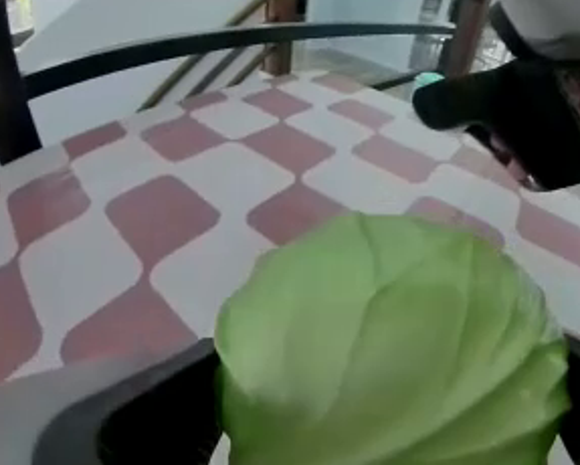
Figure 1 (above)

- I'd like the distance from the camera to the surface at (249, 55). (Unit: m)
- 2.07 m or so.
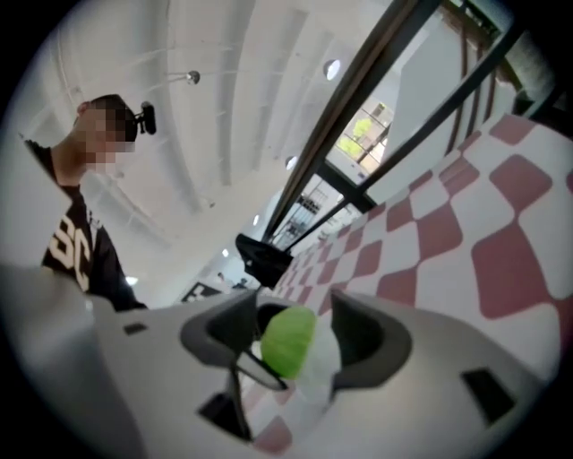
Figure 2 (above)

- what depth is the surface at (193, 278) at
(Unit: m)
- Maybe 3.76 m.
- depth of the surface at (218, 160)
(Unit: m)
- About 3.73 m.
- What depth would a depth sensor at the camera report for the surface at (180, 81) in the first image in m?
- Looks like 1.83 m.
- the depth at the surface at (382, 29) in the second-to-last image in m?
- The depth is 0.74 m.
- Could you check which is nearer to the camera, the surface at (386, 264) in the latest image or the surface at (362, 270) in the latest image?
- The surface at (386, 264) in the latest image is closest.
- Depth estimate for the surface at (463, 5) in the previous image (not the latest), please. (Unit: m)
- The depth is 0.91 m.
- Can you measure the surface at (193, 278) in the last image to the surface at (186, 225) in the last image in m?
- Roughly 1.81 m in a straight line.
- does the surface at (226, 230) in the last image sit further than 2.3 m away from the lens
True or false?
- true
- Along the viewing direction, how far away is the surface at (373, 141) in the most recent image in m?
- That's 5.21 m.
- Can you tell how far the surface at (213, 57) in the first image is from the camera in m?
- I'd estimate 1.88 m.
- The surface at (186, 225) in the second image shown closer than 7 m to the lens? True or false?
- true
